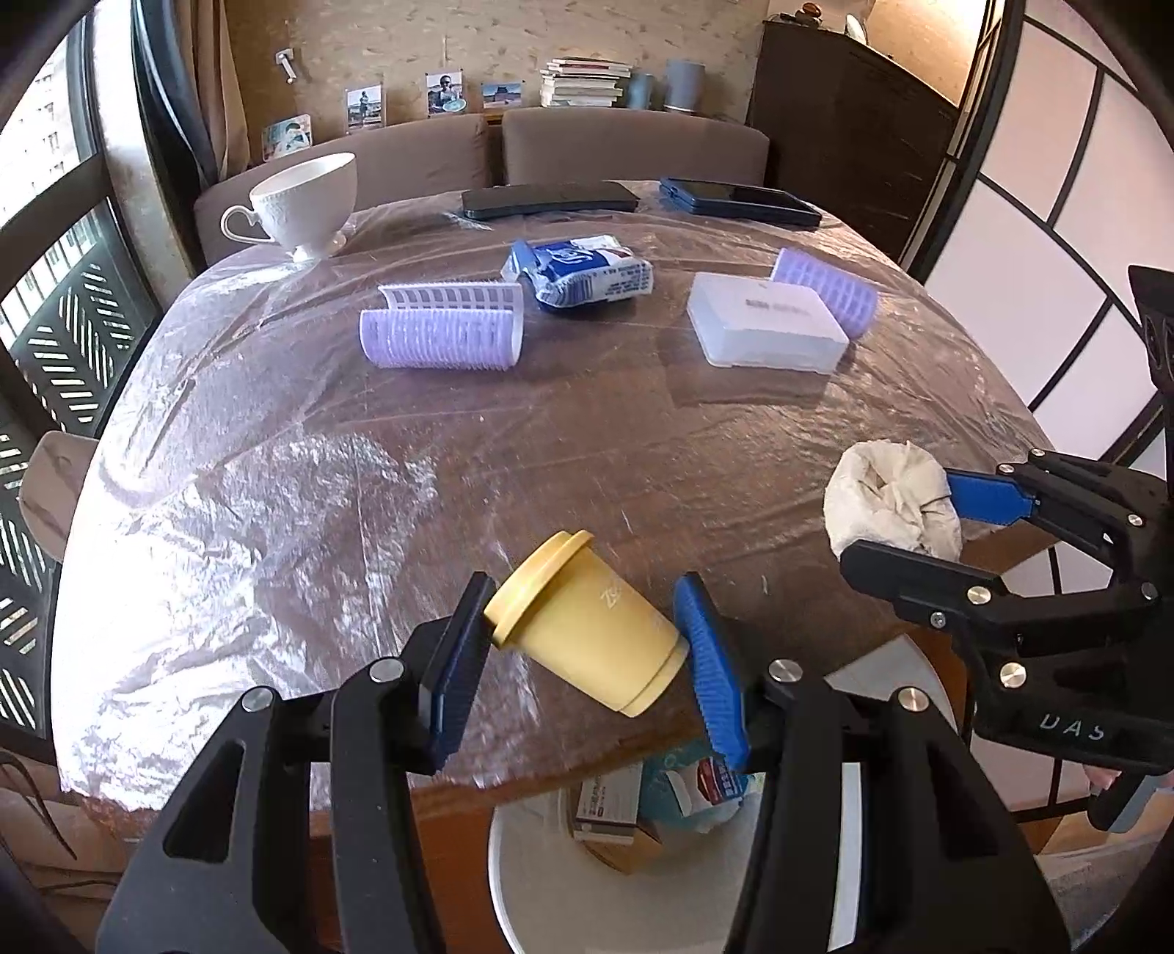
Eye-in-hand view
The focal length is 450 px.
If your eyes travel down the frame, which of the white teacup or the yellow lidded paper cup is the final one they meet?
1. the yellow lidded paper cup
2. the white teacup
1
If the yellow lidded paper cup is ranked as less distant from the camera than the white teacup, is that ranking wrong or correct?
1. correct
2. wrong
1
Should a person facing the camera turn right to look at the white teacup?
1. yes
2. no
1
Is it wrong to say the yellow lidded paper cup isn't to the left of the white teacup?
1. yes
2. no
2
If the items were numbered upward starting from the bottom of the picture, which of the yellow lidded paper cup or the white teacup gets the smaller number?
1. the white teacup
2. the yellow lidded paper cup
2
